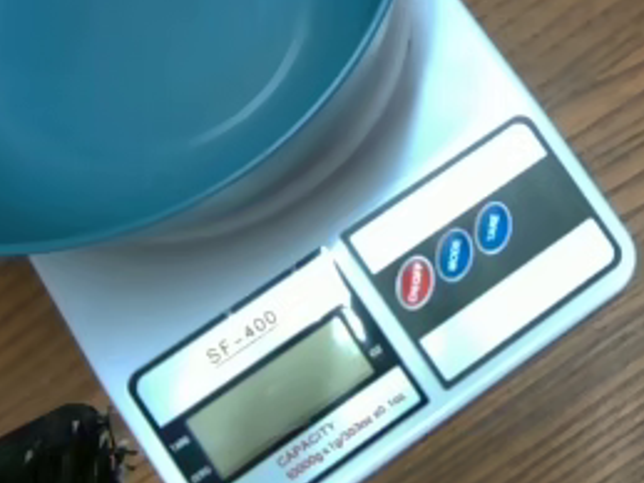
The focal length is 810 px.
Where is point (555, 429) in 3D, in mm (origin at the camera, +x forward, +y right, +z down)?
(247, 72, 59)

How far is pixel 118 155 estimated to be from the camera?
0.798 feet

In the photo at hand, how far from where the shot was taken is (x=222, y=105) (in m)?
0.242

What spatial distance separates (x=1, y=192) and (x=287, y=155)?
86 millimetres

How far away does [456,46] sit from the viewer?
0.249 m

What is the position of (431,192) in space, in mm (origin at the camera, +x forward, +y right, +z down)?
(244, 33, -15)

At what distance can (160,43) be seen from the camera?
248mm

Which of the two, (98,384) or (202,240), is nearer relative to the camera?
(202,240)

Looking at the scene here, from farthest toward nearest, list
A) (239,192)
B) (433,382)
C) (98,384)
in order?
(98,384) > (433,382) > (239,192)

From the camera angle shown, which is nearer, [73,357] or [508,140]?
[508,140]

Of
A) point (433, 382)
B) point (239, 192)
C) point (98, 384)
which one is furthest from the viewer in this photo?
point (98, 384)

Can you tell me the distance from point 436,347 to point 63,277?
0.111 meters

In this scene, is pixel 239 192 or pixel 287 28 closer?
pixel 239 192

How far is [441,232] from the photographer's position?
243 millimetres

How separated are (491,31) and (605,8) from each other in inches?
1.63

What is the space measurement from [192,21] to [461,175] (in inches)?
3.60

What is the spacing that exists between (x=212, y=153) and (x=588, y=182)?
0.363 ft

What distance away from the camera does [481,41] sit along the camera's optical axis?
0.816 ft

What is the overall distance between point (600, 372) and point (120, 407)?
14.2 centimetres

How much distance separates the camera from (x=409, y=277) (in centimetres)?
24.4

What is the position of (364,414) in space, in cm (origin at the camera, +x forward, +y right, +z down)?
(24.3, 1.3, 5.0)

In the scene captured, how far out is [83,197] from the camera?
9.21 inches

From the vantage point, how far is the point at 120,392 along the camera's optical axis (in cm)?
25.2
